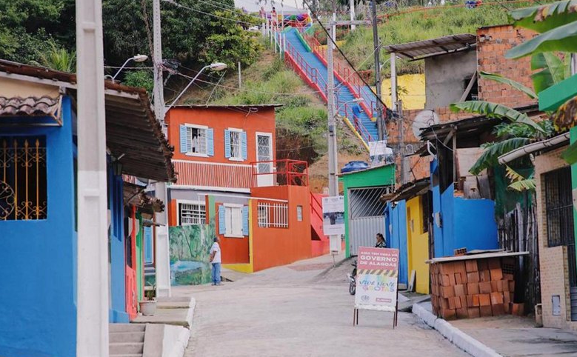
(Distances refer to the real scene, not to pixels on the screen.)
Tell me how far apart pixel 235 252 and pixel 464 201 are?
67.3 feet

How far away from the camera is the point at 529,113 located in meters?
22.7

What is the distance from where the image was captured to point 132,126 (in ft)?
50.5

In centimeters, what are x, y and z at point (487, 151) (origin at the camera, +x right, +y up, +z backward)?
(402, 55, -2048)

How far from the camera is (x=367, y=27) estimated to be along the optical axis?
76694mm

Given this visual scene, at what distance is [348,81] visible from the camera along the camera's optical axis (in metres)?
63.1

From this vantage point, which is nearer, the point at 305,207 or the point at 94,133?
the point at 94,133

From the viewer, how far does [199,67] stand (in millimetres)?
71112

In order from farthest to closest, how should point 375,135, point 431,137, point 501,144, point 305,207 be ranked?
point 375,135 → point 305,207 → point 431,137 → point 501,144

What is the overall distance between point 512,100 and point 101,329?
20.2 metres

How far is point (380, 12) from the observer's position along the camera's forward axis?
3056 inches

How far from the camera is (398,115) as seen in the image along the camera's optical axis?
32.2m

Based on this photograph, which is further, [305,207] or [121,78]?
[121,78]

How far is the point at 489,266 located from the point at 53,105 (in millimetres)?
9898

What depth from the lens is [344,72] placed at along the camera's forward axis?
67966mm

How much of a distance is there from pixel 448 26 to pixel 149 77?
70.9 feet

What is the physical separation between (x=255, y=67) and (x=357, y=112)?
1389cm

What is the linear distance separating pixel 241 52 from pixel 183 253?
34514 millimetres

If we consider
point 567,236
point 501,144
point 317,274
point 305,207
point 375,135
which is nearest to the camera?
point 567,236

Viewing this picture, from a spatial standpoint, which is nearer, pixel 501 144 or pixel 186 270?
pixel 501 144

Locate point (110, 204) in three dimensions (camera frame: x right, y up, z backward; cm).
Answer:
(-328, -47, -1870)

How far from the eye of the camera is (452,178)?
25357mm

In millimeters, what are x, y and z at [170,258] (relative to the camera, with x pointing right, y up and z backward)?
(-4437, -3000, -38197)
